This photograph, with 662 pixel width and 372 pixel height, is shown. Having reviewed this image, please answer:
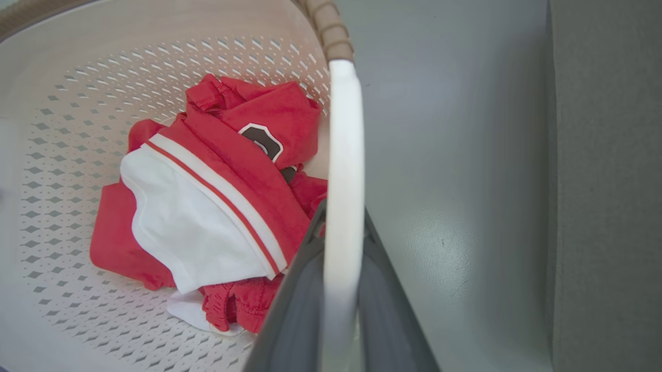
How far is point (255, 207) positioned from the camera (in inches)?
6.73

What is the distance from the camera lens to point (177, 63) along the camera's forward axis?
0.605ft

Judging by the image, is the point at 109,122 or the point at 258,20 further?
the point at 109,122

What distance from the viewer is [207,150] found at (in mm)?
178

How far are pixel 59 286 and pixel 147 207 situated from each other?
0.338ft

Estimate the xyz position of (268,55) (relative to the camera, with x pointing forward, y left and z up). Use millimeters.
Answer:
(162, 41, 84)

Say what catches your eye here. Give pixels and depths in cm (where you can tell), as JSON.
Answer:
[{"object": "sofa", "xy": [610, 181]}, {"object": "floor", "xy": [455, 155]}, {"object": "garment", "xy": [207, 206], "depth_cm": 16.9}]

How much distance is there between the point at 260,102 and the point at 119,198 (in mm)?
152

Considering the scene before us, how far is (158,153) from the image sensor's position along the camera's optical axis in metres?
0.18

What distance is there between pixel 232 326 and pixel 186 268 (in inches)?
2.14

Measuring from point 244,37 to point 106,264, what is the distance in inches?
8.66

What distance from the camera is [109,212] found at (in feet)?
0.69

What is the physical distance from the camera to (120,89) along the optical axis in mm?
208

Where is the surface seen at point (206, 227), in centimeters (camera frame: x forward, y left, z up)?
(16.6, 8.2, -2.8)

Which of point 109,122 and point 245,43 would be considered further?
point 109,122

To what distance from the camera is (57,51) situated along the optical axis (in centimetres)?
15.4

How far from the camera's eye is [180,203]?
0.17 meters
